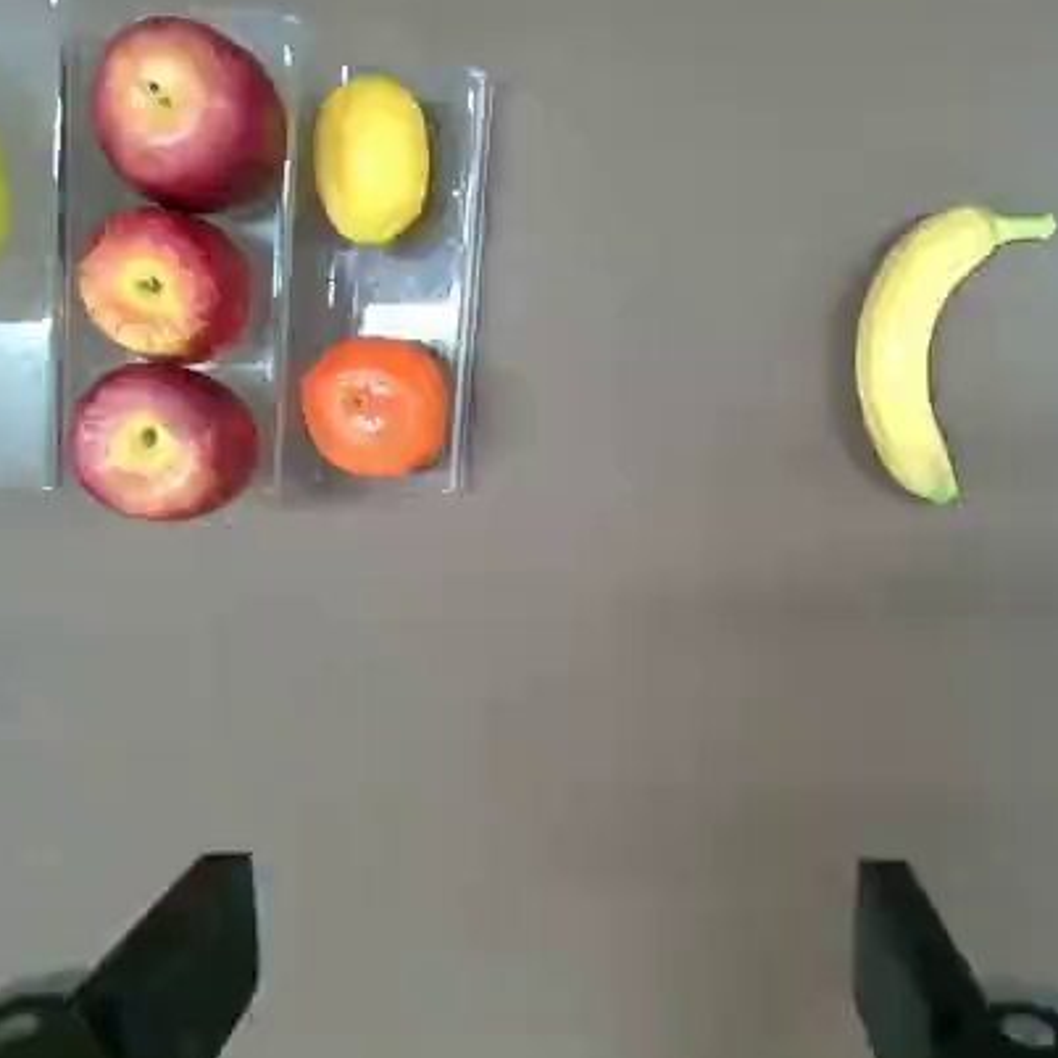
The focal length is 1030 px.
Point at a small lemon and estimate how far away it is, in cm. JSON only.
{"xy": [369, 156], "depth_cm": 51.0}
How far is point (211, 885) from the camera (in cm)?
13.1
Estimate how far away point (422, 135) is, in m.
0.529
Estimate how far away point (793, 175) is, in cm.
57.8
